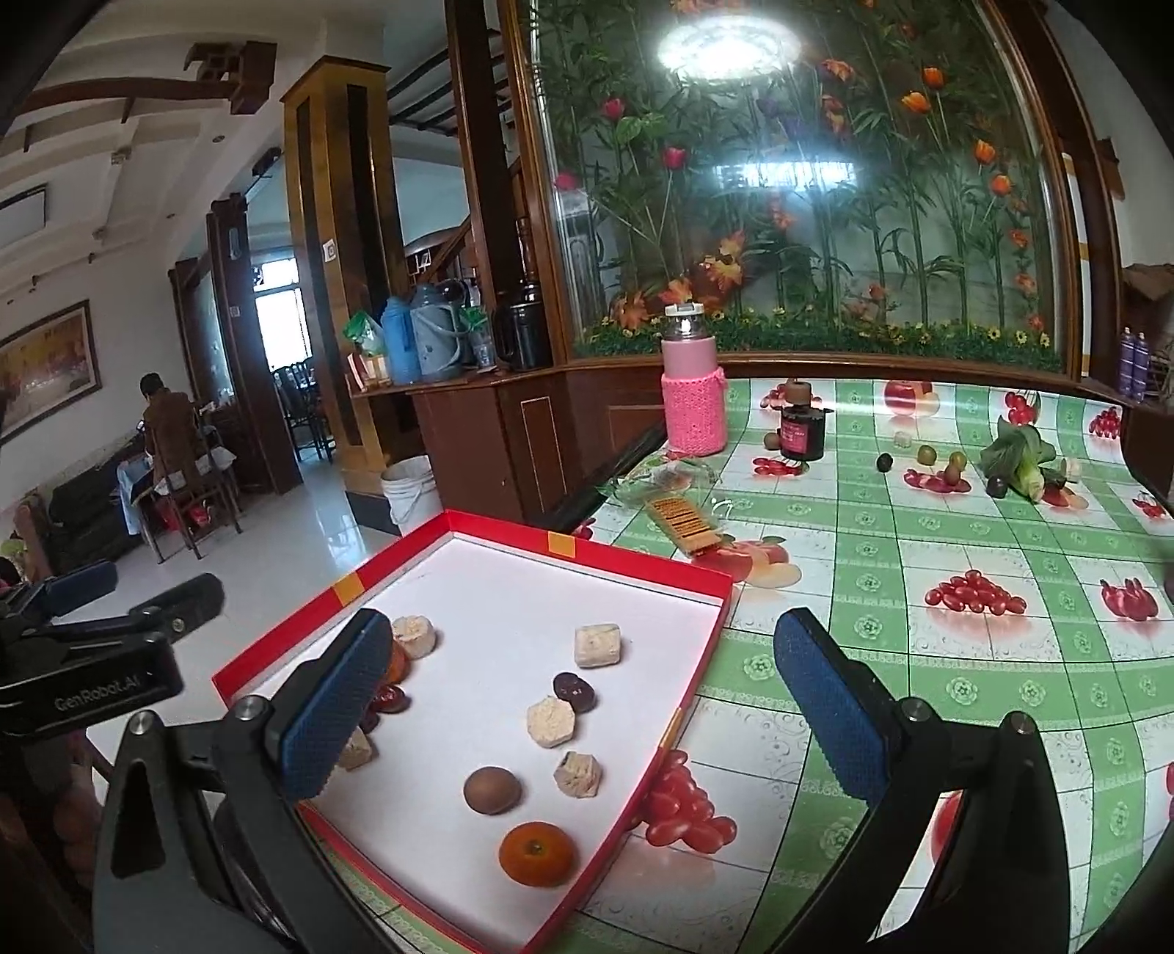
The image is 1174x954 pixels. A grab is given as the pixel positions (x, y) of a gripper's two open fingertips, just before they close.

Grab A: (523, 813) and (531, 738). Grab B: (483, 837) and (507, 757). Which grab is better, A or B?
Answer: B

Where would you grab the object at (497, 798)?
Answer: [[451, 817], [539, 774]]

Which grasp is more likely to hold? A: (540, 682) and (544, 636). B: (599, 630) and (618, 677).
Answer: B

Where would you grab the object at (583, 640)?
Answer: [[547, 650], [653, 649]]

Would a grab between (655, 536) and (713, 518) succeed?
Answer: Yes

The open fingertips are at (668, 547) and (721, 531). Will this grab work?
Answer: Yes

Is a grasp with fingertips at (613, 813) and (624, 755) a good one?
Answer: No

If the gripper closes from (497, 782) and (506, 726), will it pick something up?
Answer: No

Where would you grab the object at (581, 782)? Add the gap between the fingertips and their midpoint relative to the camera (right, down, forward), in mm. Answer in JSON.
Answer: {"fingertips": [[575, 809], [583, 749]], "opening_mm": 35, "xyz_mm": [-1, 140, 182]}

